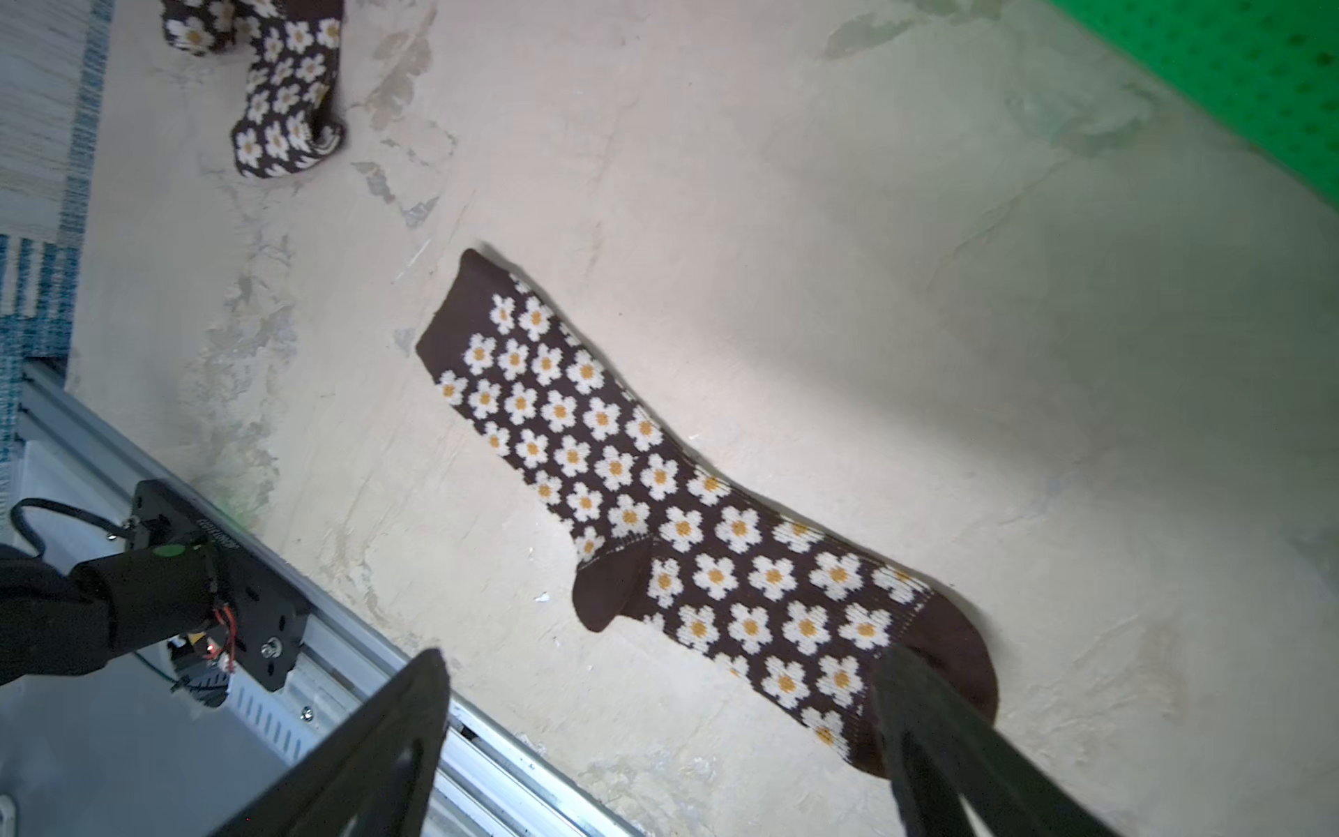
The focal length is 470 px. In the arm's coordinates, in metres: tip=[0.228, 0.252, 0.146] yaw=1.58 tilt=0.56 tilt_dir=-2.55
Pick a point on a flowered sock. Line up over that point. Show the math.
Flowered sock: at (778, 600)
Where the gripper would land: (756, 531)
Error right in the image ~ 0.010 m
Error up in the image ~ -0.030 m
Image right, in the arm's axes = (cos(yaw), sin(yaw)) = (cos(1.58), sin(1.58)) = (-0.009, 1.000)
Image up, in the arm's axes = (-sin(yaw), cos(yaw)) = (-1.000, -0.009)
Move = error right * image right + error up * image up = 0.010 * (-0.009, 1.000) + (-0.030) * (-1.000, -0.009) = (0.030, 0.010) m
Target = tip + move = (0.228, 0.252) + (0.030, 0.010) = (0.258, 0.262) m
Length of the move = sqrt(0.030**2 + 0.010**2) = 0.032 m
Lined up before the move (within 0.02 m)? 0.032 >= 0.02, so no
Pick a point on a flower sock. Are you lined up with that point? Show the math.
Flower sock: at (286, 132)
Where the gripper would land: (756, 531)
Error right in the image ~ -0.283 m
Error up in the image ~ 0.212 m
Image right, in the arm's axes = (cos(yaw), sin(yaw)) = (cos(1.58), sin(1.58)) = (-0.009, 1.000)
Image up, in the arm's axes = (-sin(yaw), cos(yaw)) = (-1.000, -0.009)
Move = error right * image right + error up * image up = -0.283 * (-0.009, 1.000) + 0.212 * (-1.000, -0.009) = (-0.209, -0.285) m
Target = tip + move = (0.228, 0.252) + (-0.209, -0.285) = (0.019, -0.033) m
Length of the move = sqrt((-0.209)**2 + (-0.285)**2) = 0.353 m
Lined up (within 0.02 m)? 0.353 >= 0.02, so no
